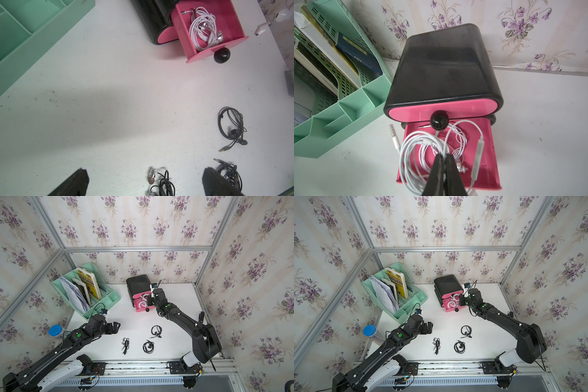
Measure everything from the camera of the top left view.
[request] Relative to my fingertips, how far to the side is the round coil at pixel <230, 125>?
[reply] Right: 228 millimeters
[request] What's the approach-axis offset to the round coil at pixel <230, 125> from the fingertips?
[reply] About 207 millimeters
